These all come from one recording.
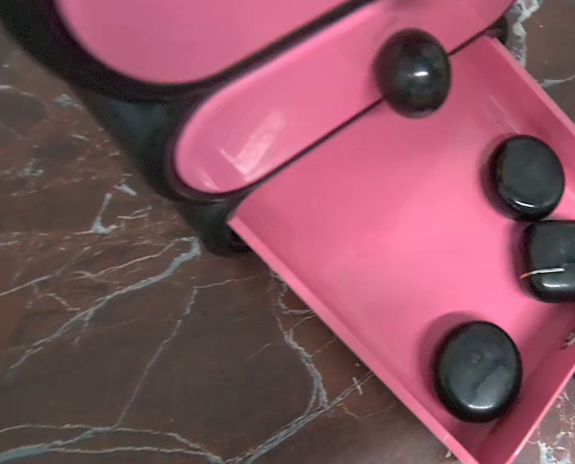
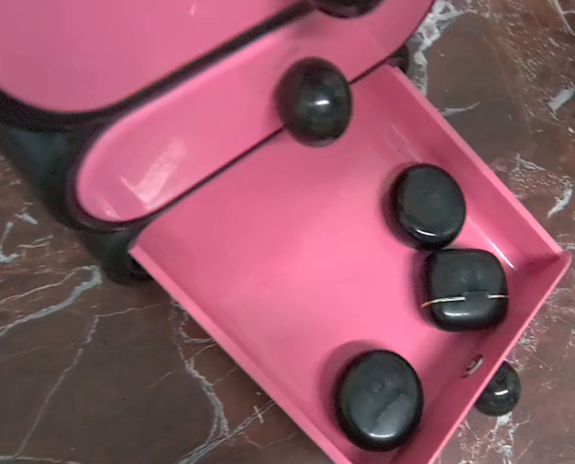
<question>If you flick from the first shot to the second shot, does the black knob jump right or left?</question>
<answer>Left</answer>
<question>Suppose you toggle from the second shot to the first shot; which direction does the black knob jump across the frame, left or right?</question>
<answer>Right</answer>
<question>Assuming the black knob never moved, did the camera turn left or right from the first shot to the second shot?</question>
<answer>Right</answer>
